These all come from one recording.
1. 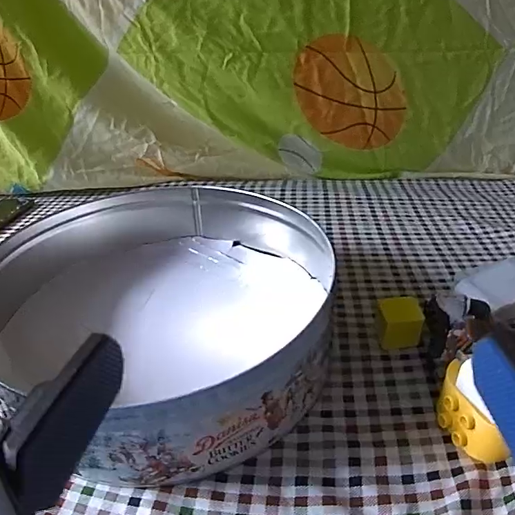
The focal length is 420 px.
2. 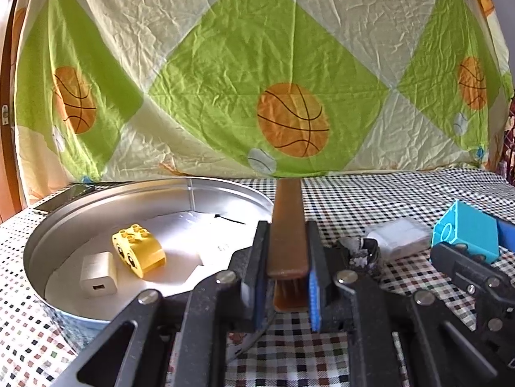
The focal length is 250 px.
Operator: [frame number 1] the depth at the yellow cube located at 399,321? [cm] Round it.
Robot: 27
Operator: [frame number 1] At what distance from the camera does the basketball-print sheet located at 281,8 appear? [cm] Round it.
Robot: 48
